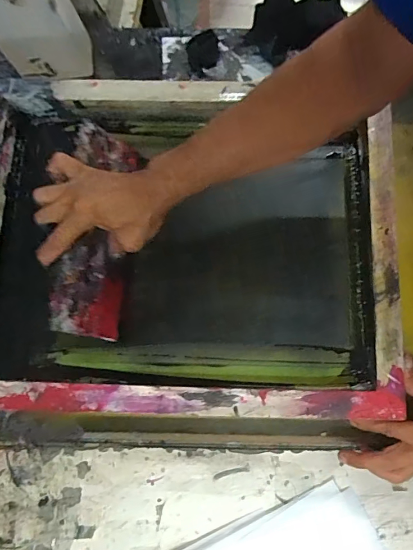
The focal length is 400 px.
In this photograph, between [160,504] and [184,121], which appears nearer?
[160,504]

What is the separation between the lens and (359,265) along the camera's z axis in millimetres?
469

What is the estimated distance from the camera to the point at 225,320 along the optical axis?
1.617ft

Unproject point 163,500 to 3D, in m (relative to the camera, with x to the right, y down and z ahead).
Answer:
(-0.042, 0.261, 0.452)

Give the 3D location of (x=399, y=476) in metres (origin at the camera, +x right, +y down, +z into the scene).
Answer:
(0.203, 0.213, 0.369)

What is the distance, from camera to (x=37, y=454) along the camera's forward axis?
49.3 cm

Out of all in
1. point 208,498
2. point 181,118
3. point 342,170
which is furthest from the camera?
point 181,118

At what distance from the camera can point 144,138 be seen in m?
0.577

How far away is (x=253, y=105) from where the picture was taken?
0.402 m

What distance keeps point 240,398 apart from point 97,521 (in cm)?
21.7

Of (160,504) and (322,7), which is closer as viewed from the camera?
(160,504)

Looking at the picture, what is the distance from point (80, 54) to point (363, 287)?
18.76 inches

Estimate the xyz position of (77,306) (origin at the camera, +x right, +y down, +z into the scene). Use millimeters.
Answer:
(-128, 40, 468)

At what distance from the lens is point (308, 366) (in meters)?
0.450

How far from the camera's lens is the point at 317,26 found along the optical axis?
0.552 meters

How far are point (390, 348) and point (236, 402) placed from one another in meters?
0.177

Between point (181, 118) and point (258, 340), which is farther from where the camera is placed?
point (181, 118)

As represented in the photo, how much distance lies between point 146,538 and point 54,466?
13.3 centimetres

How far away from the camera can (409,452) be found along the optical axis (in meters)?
0.367

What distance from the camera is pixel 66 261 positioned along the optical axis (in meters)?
0.467

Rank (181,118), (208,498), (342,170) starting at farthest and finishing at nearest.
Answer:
1. (181,118)
2. (342,170)
3. (208,498)

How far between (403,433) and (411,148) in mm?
372

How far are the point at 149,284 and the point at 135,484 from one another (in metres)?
0.235
